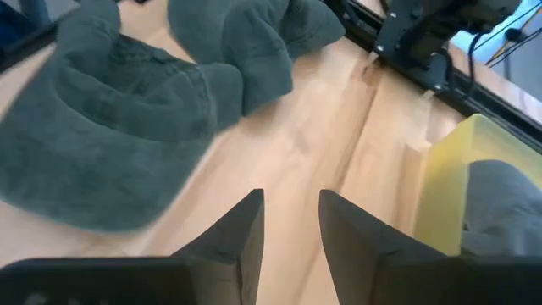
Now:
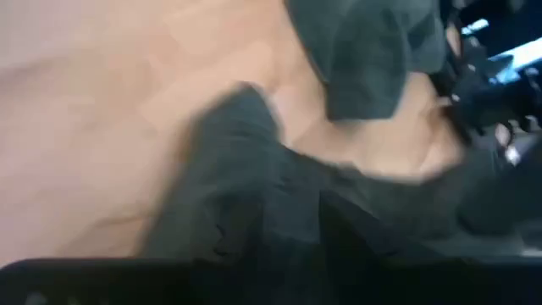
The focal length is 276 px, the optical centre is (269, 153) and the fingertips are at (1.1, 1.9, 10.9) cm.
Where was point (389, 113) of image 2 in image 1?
[289, 89]
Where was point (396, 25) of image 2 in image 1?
[254, 18]
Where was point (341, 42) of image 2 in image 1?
[225, 48]
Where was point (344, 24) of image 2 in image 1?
[221, 34]
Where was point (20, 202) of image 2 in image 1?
out of view
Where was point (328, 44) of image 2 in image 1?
[216, 54]
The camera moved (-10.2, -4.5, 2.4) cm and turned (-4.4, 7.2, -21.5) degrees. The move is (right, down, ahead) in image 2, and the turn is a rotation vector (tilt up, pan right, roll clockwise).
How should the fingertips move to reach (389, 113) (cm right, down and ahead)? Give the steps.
In image 1: (289, 89)
Lens distortion: small
Without the rotation = (289, 89) rotated by (4.4, -7.2, 21.5) degrees = (281, 73)
Parallax in x = 281 − 389 = -108 px
Pixels from centre = 281 − 269 = 12 px
Depth = (focal length × move right − pixels from centre × move ahead) ÷ parallax = (276 × (-10.2) − 12 × 2.4) ÷ (-108) = (-2815.2 − 28.8) ÷ (-108) = -2844 ÷ (-108) = 26.3 cm
Right of the camera = (x − centre x) × depth ÷ focal length = (389 − 269) × 26.3 ÷ 276 = 11.4 cm
Down from the camera = (y − centre y) × depth ÷ focal length = (113 − 153) × 26.3 ÷ 276 = -3.8 cm
From the fingertips = (right, down, depth) − fingertips = (11.4, -3.8, 26.3) − (1.1, 1.9, 10.9) = (10.3, -5.7, 15.4) cm
Is that point where the fingertips would close? no
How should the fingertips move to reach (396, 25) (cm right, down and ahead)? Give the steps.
In image 1: (254, 18)
Lens distortion: small
Without the rotation = (254, 18) rotated by (4.4, -7.2, 21.5) degrees = (276, -12)
Parallax in x = 276 − 396 = -120 px
Pixels from centre = 276 − 269 = 7 px
Depth = (focal length × move right − pixels from centre × move ahead) ÷ parallax = (276 × (-10.2) − 7 × 2.4) ÷ (-120) = (-2815.2 − 16.8) ÷ (-120) = -2832 ÷ (-120) = 23.6 cm
Right of the camera ≈ 11.1 cm
Down from the camera ≈ -11.1 cm
From the fingertips = (right, down, depth) − fingertips = (11.1, -11.1, 23.6) − (1.1, 1.9, 10.9) = (10.0, -13.0, 12.7) cm
Is that point where the fingertips would close? no
